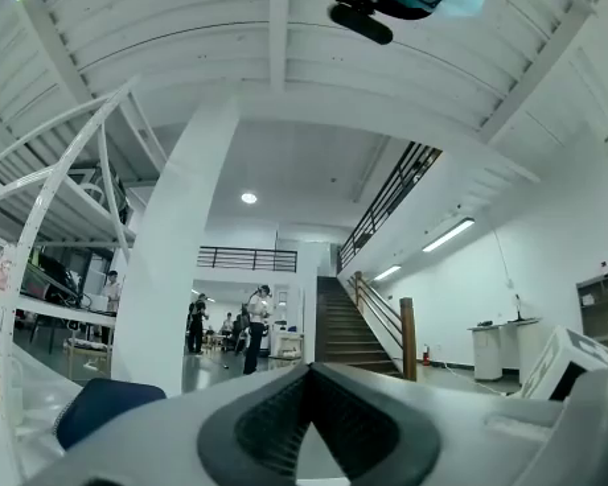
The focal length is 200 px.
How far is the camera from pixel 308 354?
7.651ft

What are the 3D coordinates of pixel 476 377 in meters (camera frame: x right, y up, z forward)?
(2.334, -1.706, 1.804)

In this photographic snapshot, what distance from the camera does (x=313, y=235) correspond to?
739.7 centimetres

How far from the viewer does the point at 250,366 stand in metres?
2.613

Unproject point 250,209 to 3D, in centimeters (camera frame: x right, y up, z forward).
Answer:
(-201.1, 129.9, 744.7)

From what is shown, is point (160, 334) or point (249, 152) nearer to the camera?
point (160, 334)

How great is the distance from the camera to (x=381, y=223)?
4.139 m

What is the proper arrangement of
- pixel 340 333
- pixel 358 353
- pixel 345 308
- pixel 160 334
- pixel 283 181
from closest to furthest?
pixel 160 334 < pixel 358 353 < pixel 340 333 < pixel 345 308 < pixel 283 181

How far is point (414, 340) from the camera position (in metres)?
2.418

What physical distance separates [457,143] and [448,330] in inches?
123.48

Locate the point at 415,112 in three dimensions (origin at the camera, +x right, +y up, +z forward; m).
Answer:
(0.964, 1.166, 1.500)

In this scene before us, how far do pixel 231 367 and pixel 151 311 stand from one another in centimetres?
299.1

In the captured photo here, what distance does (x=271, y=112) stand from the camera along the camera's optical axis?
1.462 metres

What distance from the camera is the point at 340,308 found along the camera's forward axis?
427.4 centimetres

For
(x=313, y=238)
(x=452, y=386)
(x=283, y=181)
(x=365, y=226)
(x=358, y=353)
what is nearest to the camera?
(x=452, y=386)

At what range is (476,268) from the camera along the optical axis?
2691mm

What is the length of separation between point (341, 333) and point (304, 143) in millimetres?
4740

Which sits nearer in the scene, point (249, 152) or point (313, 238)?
point (249, 152)

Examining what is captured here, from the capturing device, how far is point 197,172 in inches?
37.95

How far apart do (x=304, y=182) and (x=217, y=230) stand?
3.423 m

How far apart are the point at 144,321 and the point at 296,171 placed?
19.641ft

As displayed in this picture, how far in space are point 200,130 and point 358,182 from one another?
604.7 cm

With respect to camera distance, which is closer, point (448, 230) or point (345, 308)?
point (448, 230)
